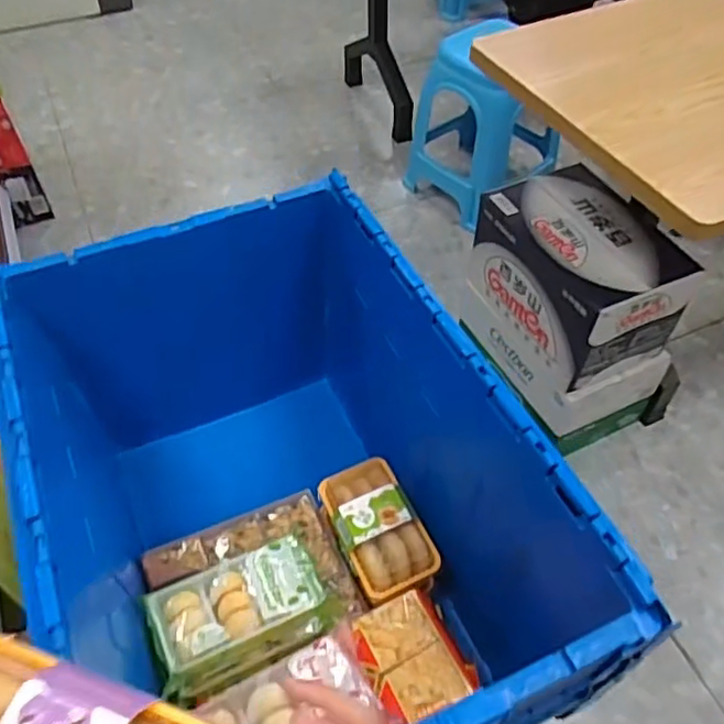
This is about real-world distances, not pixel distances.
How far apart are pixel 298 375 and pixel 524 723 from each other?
0.62m

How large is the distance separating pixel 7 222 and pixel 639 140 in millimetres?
1698

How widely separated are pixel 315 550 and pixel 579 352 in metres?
0.73

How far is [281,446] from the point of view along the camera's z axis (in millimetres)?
1063

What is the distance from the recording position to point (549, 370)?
4.646 feet

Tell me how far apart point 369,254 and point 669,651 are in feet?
3.41

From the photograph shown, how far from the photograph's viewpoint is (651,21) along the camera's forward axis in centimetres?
116.3

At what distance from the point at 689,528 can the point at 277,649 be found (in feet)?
3.71

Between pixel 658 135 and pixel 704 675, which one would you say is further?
pixel 704 675

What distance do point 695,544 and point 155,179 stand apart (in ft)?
6.68

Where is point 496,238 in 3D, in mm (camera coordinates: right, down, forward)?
(285, -262, 1419)

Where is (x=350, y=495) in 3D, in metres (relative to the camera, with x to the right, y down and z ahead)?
(-0.014, 0.160, 0.805)

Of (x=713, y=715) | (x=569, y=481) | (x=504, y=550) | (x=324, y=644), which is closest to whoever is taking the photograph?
(x=569, y=481)

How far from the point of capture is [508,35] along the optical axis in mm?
1257

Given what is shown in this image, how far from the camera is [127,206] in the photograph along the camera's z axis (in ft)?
7.07

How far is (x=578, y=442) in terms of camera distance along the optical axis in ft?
4.99

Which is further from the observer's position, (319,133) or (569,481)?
(319,133)

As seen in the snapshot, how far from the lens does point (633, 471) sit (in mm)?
1545

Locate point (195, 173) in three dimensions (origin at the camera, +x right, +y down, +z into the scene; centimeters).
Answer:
(-60.0, -67.9, 241.6)

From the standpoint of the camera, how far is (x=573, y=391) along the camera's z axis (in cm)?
140.8

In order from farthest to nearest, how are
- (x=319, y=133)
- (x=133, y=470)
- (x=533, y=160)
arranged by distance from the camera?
(x=319, y=133)
(x=533, y=160)
(x=133, y=470)

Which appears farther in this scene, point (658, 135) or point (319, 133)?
point (319, 133)

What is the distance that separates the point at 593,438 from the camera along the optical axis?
1.54m
